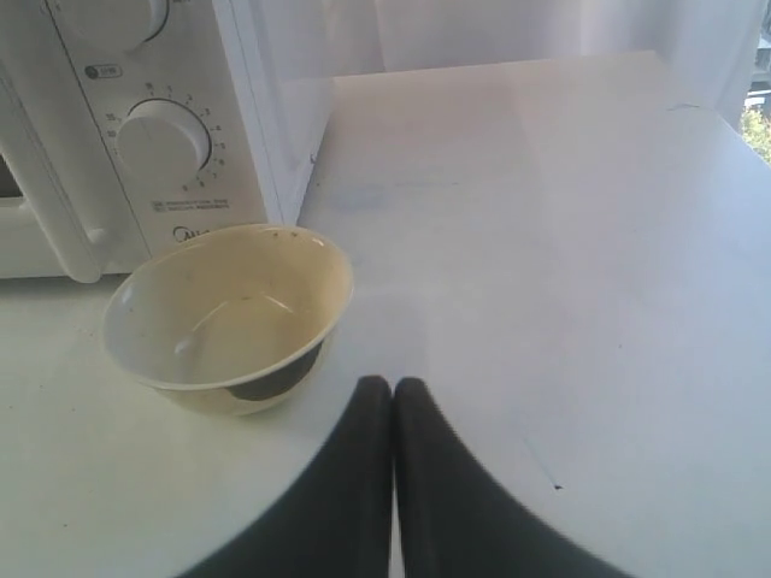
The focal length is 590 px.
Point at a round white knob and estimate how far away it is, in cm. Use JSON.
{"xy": [164, 145], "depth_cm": 31.1}
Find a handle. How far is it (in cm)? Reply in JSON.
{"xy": [76, 247], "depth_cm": 34.1}
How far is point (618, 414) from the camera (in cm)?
28.8
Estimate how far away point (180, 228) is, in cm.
35.7
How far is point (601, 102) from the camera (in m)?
0.58
